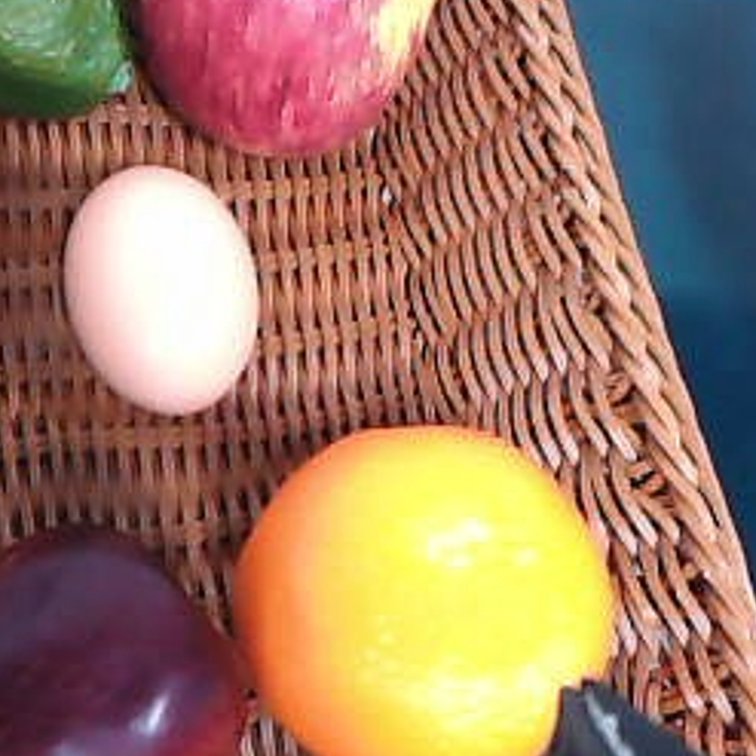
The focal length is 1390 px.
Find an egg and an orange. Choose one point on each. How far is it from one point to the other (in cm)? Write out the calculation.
Egg: pixel (160, 286), depth ~ 30.1 cm
Orange: pixel (420, 580), depth ~ 26.7 cm
Offset across the image ~ 7.9 cm
Depth offset = 30.1 - 26.7 = 3.4 cm
Distance = sqrt(offset across the image**2 + depth offset**2) = sqrt(7.9**2 + 3.4**2) = 8.6 cm
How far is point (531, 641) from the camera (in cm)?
26.7
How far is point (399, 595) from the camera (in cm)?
26.6
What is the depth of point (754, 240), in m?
0.403
